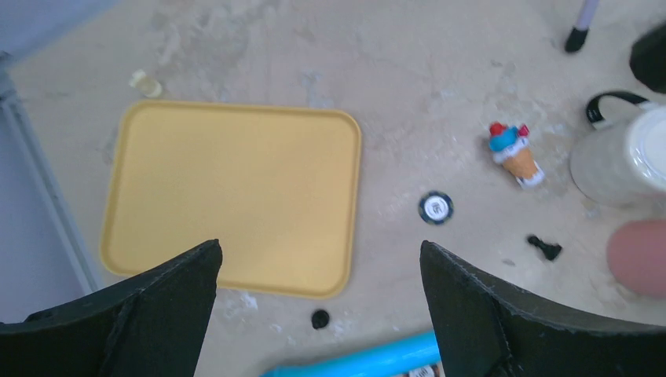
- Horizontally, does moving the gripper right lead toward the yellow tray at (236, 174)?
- nope
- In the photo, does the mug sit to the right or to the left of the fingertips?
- right
